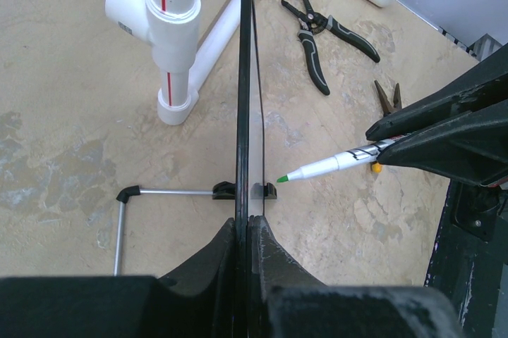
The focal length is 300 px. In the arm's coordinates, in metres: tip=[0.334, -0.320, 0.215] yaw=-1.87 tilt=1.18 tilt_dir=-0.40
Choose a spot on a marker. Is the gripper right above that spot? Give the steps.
Marker: at (360, 155)
Where the gripper would land: (210, 250)
Gap right in the image ≈ 0.062 m
Gap up in the image ≈ 0.039 m
Image right, in the arm's axes = (cos(yaw), sin(yaw)) = (cos(-1.87), sin(-1.87)) = (-0.295, -0.956)
Image up, in the arm's axes = (-sin(yaw), cos(yaw)) = (0.956, -0.295)
Move = gap right × image right + gap up × image up = 0.062 × (-0.295, -0.956) + 0.039 × (0.956, -0.295) = (0.019, -0.071) m
New position = tip + move = (0.334, -0.320) + (0.019, -0.071) = (0.353, -0.391) m
Distance to move = √(0.019² + (-0.071)²) = 0.073 m
Lined up (within 0.02 m)? 0.073 ≥ 0.02, so no
